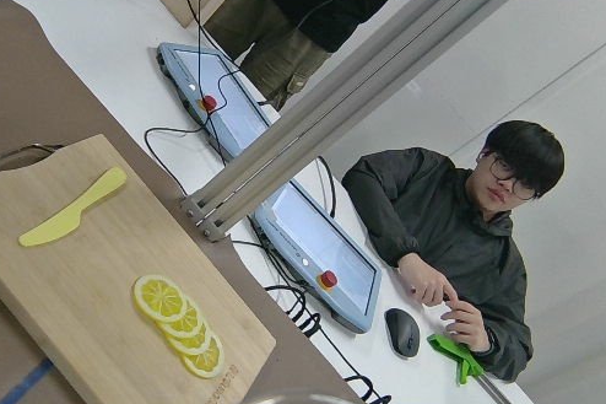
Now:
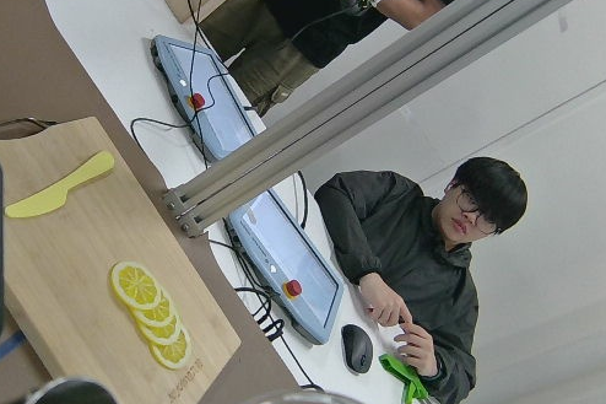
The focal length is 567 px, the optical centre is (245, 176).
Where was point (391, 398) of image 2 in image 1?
[445, 379]
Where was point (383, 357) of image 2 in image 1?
[431, 338]
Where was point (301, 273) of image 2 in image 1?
[335, 262]
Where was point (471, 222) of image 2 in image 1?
[508, 190]
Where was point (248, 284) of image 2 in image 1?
[281, 281]
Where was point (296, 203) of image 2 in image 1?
[322, 192]
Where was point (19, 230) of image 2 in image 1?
[35, 258]
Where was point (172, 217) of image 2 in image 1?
[192, 224]
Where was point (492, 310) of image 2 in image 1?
[543, 274]
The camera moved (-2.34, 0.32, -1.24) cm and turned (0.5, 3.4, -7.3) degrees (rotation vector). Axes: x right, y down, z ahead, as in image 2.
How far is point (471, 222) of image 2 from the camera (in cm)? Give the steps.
Match in image 1: (508, 190)
Lens distortion: small
Without the rotation = (508, 190) rotated by (-0.5, -3.4, 7.3) degrees = (464, 225)
Shift in x = 464 - 471 = -7 px, too small to triangulate
Estimated depth: about 146.8 cm
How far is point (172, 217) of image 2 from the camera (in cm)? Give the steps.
Match in image 1: (192, 224)
Lens distortion: small
Without the rotation = (192, 224) rotated by (-0.5, -3.4, 7.3) degrees = (152, 220)
Shift in x = 152 - 172 = -20 px
Pixels from centre = 152 - 245 = -93 px
Depth = (focal length * move right - pixels from centre * move ahead) / shift = (567 * (-2.34) - (-93) * (-1.24)) / (-20) = (-1326.78 - 115.32) / (-20) = -1442.1 / (-20) = 72.1 cm
